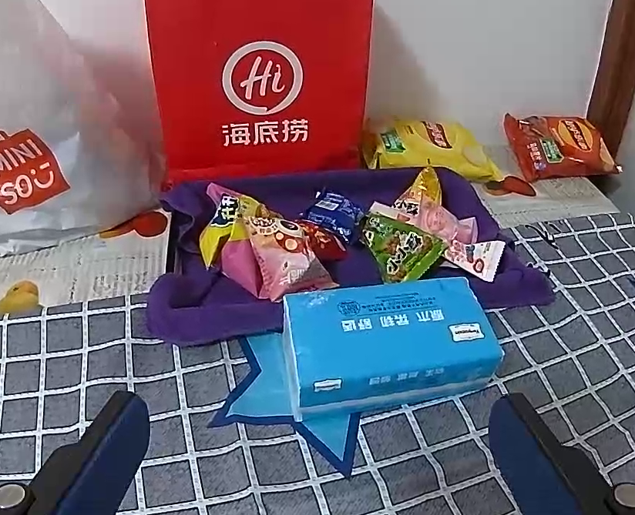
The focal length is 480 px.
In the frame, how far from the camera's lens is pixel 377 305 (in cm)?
35.5

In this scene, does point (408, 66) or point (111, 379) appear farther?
point (408, 66)

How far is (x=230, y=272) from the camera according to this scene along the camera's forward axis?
1.430 ft

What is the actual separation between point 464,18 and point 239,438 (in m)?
0.596

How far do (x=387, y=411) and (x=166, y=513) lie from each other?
0.183 meters

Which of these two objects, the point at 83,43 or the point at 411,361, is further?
the point at 83,43

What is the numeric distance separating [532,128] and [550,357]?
1.321ft

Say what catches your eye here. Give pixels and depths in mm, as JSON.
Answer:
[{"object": "purple cloth", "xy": [189, 305], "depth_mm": 409}, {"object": "orange chip bag", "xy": [559, 147], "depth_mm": 635}, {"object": "red paper bag", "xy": [259, 66], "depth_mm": 460}, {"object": "blue tissue pack", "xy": [390, 343], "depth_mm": 330}, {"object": "white plastic bag", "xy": [12, 120], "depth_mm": 373}, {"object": "yellow chip bag", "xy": [428, 147], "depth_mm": 593}]

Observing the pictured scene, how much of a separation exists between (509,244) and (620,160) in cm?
44.9

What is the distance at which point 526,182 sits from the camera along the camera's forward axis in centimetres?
62.8

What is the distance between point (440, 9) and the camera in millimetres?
568

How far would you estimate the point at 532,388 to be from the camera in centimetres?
36.3

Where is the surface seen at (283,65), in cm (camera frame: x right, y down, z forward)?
(-3.6, -20.0, 46.4)

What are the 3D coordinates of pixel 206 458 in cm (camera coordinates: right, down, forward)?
(-8.0, 14.5, 31.5)

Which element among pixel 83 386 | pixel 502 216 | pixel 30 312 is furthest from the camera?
pixel 502 216

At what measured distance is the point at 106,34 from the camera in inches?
19.41

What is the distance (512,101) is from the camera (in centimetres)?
67.9

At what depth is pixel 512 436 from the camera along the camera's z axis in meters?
0.096
